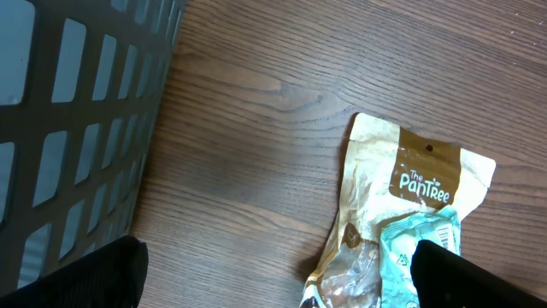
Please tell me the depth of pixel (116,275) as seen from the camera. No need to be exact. 8 cm
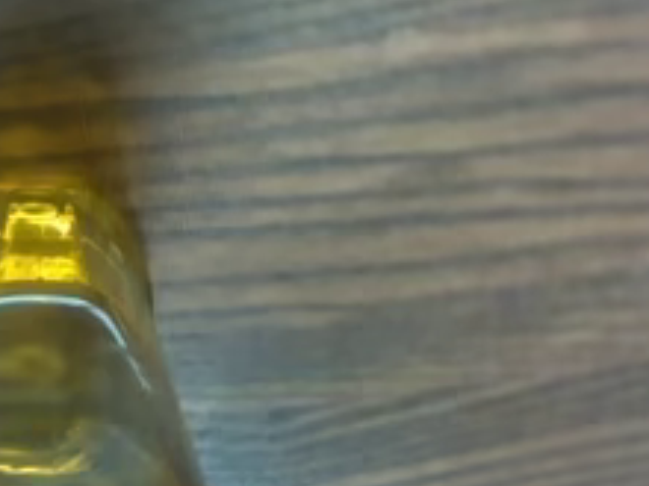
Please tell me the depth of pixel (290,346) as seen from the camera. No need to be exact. 20 cm
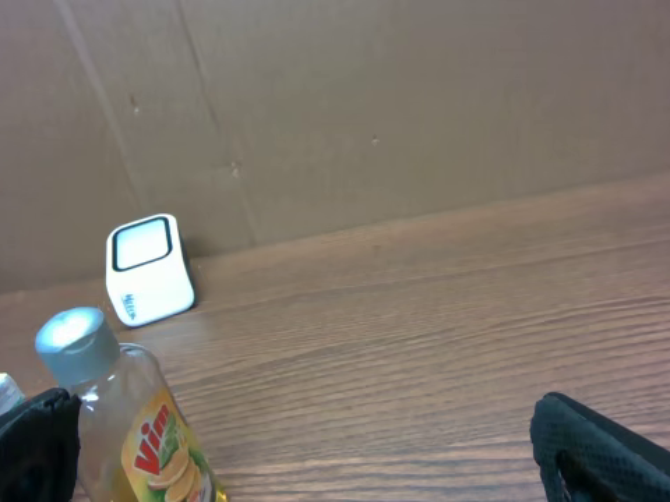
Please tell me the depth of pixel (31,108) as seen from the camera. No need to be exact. 58 cm
